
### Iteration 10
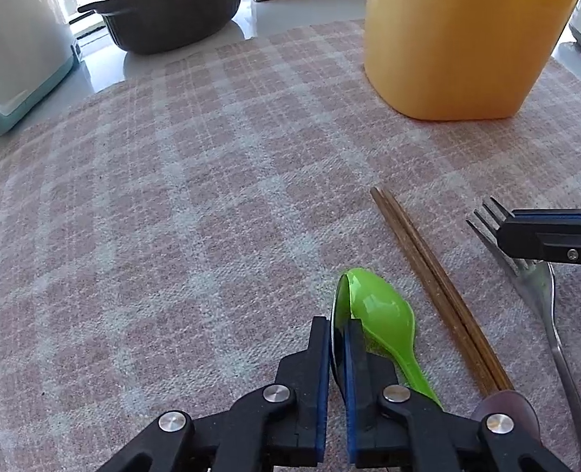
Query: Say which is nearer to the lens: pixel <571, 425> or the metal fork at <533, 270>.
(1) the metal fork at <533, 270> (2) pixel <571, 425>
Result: (2)
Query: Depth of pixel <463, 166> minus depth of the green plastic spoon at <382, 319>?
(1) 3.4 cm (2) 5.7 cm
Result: (2)
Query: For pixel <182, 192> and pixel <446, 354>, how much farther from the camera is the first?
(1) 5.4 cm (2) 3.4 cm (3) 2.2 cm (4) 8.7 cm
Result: (1)

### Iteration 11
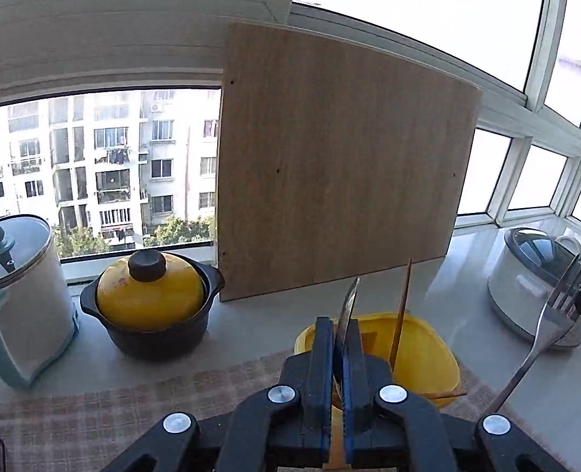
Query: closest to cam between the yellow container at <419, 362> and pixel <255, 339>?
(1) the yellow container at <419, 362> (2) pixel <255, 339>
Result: (1)
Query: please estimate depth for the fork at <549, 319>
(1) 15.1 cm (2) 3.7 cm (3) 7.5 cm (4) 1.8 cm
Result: (1)
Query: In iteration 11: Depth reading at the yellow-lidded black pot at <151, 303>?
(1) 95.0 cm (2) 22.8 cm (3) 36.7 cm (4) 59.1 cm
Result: (3)
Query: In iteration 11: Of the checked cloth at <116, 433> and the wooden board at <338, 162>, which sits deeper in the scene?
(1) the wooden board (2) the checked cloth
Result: (1)
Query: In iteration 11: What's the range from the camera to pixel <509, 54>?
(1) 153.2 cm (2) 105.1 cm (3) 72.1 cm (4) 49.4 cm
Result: (3)
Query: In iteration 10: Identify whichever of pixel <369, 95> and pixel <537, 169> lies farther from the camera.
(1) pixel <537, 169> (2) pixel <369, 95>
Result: (2)
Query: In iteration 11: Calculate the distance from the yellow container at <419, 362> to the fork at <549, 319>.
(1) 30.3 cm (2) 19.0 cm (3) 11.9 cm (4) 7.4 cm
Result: (2)
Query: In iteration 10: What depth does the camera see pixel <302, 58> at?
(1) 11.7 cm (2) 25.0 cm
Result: (2)
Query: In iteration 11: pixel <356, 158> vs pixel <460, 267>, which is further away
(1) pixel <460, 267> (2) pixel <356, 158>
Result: (1)
